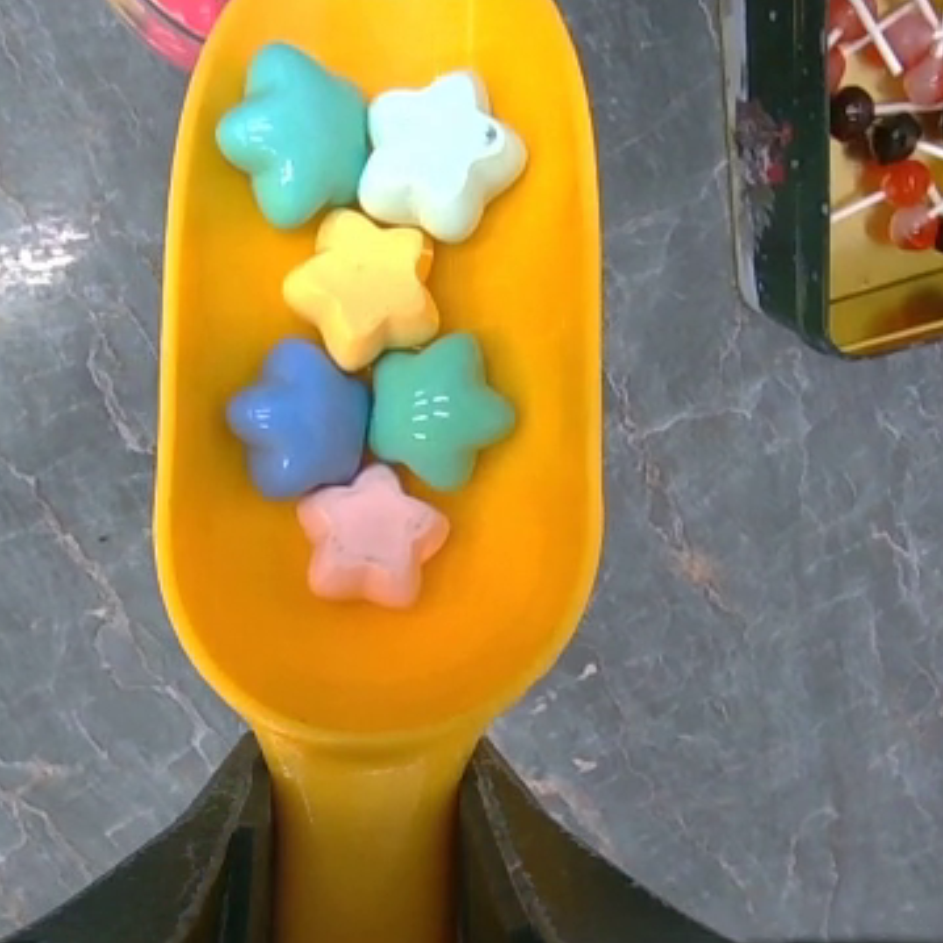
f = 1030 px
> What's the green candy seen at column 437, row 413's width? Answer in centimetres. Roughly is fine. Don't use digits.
two centimetres
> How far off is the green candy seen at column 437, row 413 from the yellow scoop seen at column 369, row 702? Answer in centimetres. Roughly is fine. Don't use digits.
four centimetres
